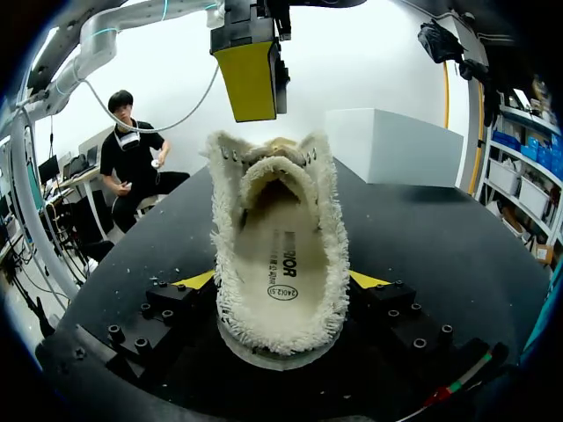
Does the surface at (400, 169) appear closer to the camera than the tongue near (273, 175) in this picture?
no
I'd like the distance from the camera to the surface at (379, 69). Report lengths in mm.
1125 mm
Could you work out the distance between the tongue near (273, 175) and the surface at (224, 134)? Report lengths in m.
0.048 m
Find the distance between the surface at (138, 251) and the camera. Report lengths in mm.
154 mm
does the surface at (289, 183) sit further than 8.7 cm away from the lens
yes
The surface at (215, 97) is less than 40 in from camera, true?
no
